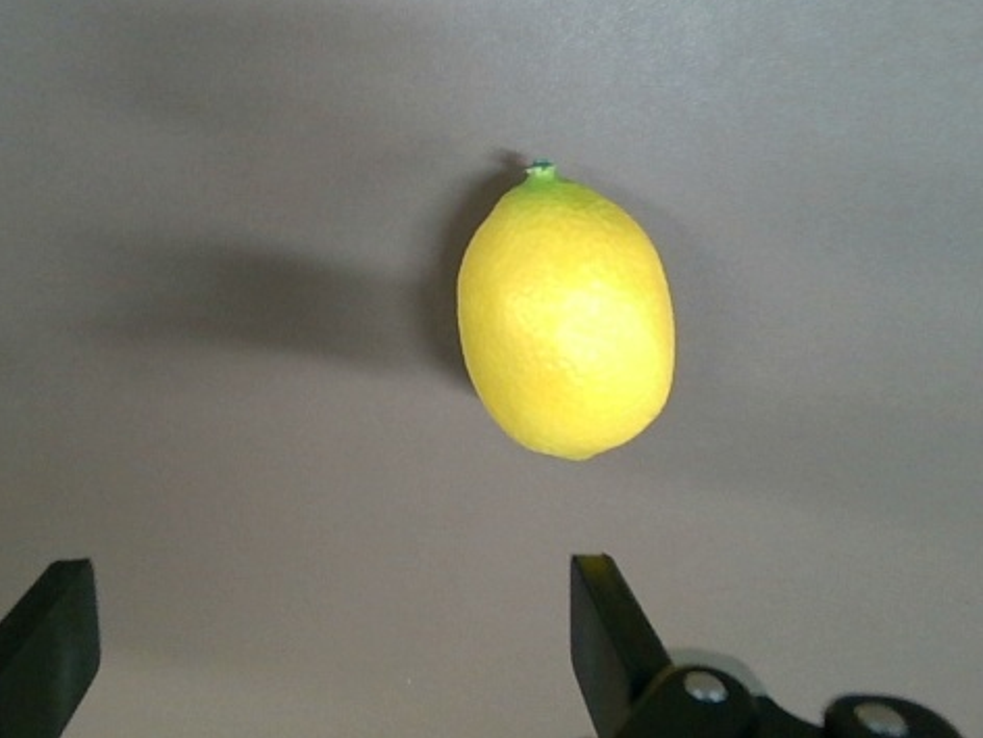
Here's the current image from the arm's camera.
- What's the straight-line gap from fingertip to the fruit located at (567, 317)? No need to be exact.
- 4 inches
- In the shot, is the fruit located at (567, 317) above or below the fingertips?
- above
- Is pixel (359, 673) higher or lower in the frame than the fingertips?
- lower
